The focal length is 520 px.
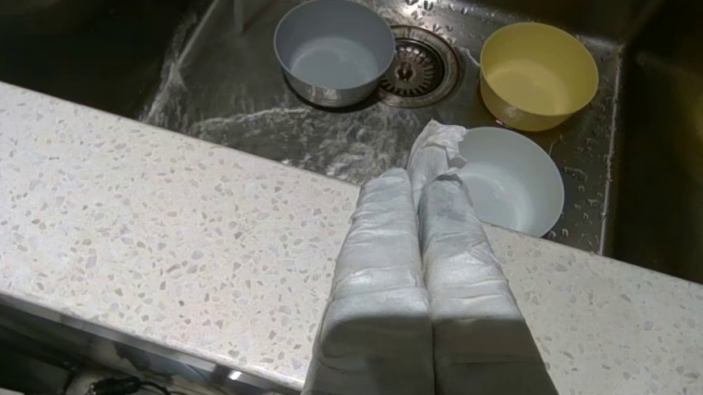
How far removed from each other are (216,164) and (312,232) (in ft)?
0.19

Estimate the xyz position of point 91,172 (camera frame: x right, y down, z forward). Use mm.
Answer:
(-122, -12, 247)

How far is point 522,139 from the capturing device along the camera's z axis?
49.2 centimetres

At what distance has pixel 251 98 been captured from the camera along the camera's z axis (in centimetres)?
53.7

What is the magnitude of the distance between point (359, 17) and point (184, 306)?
42.0 cm

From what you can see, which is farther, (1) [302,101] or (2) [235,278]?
(1) [302,101]

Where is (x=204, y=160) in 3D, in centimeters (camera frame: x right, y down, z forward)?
(-7.1, -1.8, 25.3)

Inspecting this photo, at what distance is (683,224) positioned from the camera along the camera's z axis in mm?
365

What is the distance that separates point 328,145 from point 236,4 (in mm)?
194

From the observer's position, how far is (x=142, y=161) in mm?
251

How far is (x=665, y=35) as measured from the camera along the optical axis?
0.49 meters

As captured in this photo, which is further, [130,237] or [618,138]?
[618,138]

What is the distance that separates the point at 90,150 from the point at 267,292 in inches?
4.50

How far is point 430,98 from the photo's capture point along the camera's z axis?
1.793 feet

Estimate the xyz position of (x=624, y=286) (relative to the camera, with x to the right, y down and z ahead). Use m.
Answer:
(0.121, 0.039, 0.226)

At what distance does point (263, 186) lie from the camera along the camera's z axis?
0.25 m

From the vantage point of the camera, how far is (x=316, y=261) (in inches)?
9.02

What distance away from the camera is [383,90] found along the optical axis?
21.61 inches

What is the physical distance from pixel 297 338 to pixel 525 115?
37.9 centimetres

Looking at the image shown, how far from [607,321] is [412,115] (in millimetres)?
349

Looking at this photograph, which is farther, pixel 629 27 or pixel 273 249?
pixel 629 27
